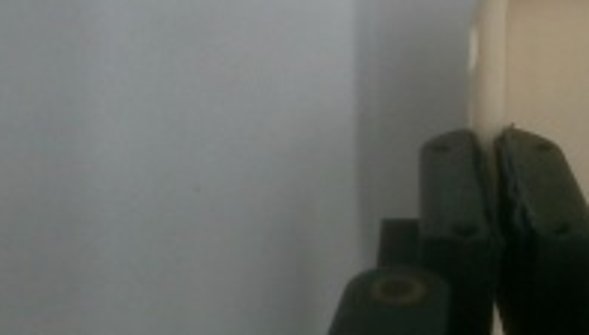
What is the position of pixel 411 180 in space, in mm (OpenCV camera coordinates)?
(25, 3, 137)

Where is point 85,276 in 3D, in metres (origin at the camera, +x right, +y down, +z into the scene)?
(-0.036, 0.019, 0.128)

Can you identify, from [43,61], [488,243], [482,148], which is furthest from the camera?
[43,61]

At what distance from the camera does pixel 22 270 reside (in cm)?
12.6

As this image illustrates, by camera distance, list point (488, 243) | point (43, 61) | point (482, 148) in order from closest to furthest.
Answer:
point (488, 243) < point (482, 148) < point (43, 61)

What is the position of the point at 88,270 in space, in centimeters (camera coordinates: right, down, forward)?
(-3.6, 1.8, 12.8)

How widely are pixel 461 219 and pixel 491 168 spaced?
2.0 cm

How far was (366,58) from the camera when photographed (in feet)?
0.442

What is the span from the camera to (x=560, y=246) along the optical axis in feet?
0.226

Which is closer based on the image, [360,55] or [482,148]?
[482,148]

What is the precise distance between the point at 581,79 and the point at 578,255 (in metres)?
0.037

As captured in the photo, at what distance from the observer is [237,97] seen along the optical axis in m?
0.131

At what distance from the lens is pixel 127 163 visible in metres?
0.128

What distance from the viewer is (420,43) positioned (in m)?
0.136

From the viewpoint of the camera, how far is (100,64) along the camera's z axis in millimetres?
127

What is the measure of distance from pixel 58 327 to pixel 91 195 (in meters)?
0.024

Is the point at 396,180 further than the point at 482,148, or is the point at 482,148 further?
the point at 396,180

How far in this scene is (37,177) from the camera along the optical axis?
12.6 cm

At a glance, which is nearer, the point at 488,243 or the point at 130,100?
the point at 488,243

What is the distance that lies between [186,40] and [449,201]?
0.069 meters

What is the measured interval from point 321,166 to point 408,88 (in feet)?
0.081

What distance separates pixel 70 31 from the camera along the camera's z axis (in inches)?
4.96

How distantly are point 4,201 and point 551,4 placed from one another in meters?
0.099
